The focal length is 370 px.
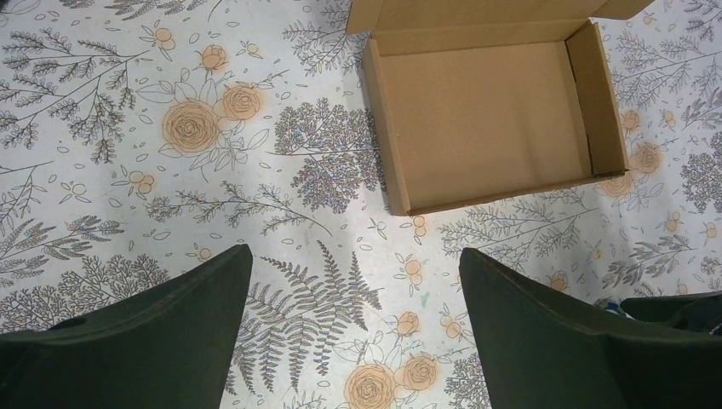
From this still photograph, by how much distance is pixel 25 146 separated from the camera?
24.4cm

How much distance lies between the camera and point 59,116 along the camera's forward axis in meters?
0.25

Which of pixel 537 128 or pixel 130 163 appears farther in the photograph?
pixel 537 128

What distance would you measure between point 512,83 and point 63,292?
37.9 centimetres

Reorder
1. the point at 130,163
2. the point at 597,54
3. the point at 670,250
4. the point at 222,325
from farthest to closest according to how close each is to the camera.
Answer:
the point at 670,250 > the point at 597,54 > the point at 130,163 > the point at 222,325

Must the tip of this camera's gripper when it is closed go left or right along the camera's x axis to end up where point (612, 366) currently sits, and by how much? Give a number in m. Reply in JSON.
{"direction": "right", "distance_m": 0.043}

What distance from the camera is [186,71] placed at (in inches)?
10.58

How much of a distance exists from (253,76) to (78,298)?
0.647ft

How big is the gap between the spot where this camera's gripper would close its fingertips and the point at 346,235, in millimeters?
134

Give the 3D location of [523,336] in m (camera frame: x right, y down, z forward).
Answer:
(0.041, 0.032, 0.092)

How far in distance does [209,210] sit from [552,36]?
0.33m

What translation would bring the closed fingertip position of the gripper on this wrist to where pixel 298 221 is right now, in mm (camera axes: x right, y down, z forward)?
(-46, -9, 127)

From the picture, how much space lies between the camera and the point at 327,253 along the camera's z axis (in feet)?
0.91

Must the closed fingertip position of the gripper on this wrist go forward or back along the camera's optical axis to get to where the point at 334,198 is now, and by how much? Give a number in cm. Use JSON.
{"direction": "forward", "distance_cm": 13.4}

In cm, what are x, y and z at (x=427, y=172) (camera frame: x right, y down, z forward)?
(5.3, -2.9, 29.8)

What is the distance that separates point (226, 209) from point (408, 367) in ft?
0.60

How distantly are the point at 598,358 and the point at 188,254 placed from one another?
256 mm

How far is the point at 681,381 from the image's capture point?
0.05 m

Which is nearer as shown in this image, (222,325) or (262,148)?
(222,325)

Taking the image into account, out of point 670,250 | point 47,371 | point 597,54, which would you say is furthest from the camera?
point 670,250

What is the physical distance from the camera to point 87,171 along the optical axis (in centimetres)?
25.1

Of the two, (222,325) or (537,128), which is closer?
(222,325)

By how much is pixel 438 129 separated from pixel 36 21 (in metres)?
0.30

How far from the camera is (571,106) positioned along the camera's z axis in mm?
331

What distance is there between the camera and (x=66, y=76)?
9.95 inches

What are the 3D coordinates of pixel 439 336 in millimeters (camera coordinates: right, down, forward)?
(61, 102, 291)

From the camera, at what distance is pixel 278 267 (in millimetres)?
271
